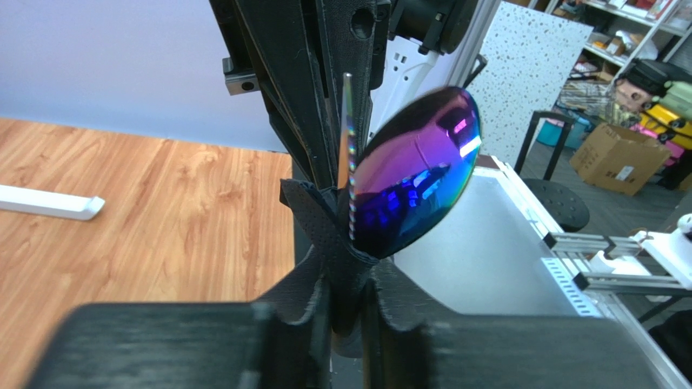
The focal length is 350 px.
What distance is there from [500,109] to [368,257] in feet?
8.610

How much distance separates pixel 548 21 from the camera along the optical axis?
214.3 cm

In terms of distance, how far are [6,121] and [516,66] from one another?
8.063ft

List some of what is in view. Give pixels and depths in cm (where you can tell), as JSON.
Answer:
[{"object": "iridescent spoon bowl", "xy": [414, 174], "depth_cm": 8.6}, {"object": "slim metal utensil", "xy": [347, 138]}, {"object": "napkin", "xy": [345, 271], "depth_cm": 9.9}]

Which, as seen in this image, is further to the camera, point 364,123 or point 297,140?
point 297,140

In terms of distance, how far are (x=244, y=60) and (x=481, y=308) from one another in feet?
1.807

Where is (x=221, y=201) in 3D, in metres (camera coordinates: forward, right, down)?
(0.620, -0.228, 0.007)

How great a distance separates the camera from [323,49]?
4.64 inches

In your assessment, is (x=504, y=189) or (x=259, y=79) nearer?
(x=259, y=79)

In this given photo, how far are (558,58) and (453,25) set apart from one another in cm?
236.0

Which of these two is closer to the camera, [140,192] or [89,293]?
[89,293]

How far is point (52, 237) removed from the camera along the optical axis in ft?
1.588

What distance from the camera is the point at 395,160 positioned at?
0.088 m

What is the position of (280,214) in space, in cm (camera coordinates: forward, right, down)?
(63.5, -12.7, 3.0)

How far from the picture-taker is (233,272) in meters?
0.516

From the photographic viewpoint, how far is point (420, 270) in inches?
23.94

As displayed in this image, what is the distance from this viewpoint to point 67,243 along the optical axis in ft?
1.585

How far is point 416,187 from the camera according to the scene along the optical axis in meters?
0.087
